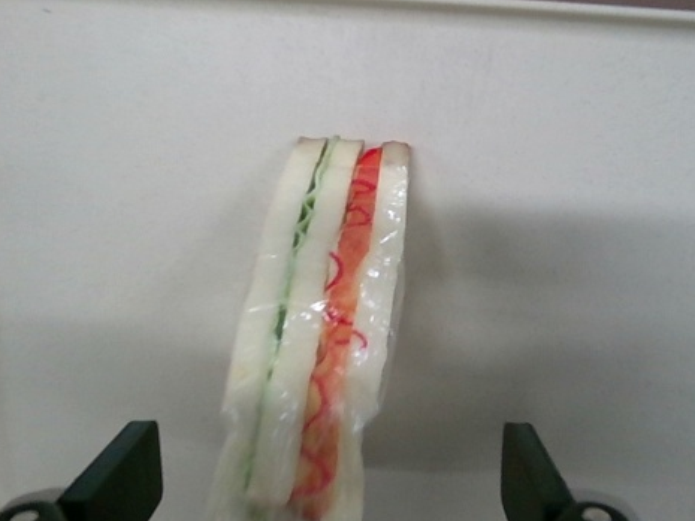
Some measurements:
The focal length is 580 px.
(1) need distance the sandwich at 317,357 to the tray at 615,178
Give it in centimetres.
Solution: Straight line: 14.5 cm.
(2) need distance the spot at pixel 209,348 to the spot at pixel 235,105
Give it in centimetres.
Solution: Straight line: 10.8 cm.
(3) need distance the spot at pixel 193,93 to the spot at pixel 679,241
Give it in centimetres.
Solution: Straight line: 20.8 cm.
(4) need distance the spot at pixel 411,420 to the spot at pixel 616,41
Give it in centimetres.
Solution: Straight line: 18.1 cm.
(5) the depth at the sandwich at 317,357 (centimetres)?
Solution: I'd say 16.6 cm.
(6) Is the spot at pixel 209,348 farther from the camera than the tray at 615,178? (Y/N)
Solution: Y.
